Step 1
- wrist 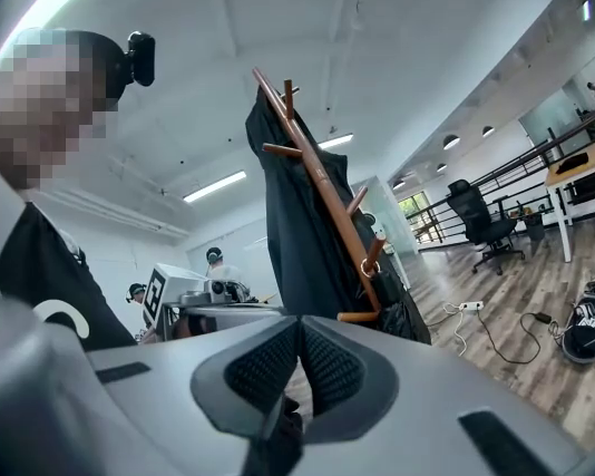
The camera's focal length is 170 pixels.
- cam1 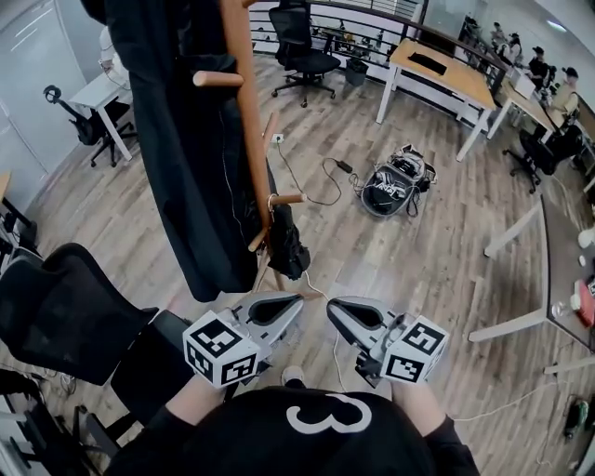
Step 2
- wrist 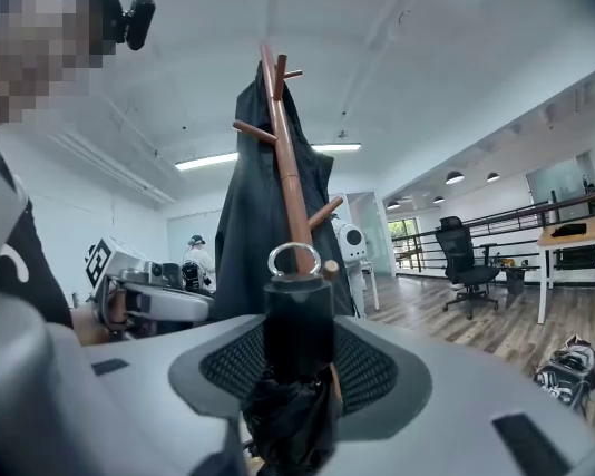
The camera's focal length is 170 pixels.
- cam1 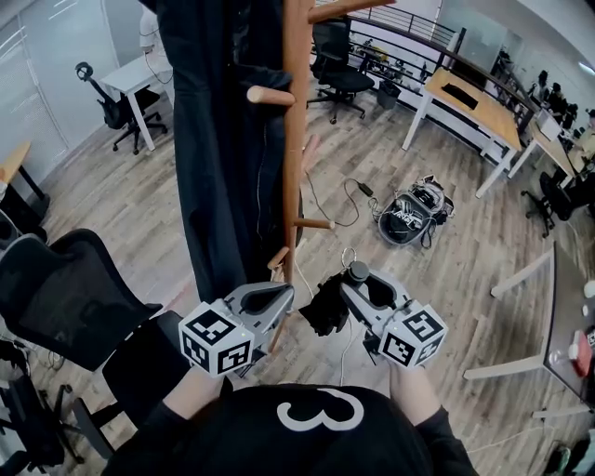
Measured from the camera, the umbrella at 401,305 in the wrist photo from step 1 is 25 centimeters away.
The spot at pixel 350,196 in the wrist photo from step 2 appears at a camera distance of 411 centimeters.
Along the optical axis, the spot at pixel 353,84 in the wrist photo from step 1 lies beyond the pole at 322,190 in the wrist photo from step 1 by 207 centimeters.
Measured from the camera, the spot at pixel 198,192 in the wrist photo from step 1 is 271 centimeters away.
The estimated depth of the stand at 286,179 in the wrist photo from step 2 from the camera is 28 centimeters.
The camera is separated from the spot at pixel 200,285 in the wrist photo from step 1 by 21 centimeters.
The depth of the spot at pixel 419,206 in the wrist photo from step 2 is 388 centimeters.
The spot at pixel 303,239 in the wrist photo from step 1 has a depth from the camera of 35 centimeters.
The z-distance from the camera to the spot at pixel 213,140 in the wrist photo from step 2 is 304 centimeters.
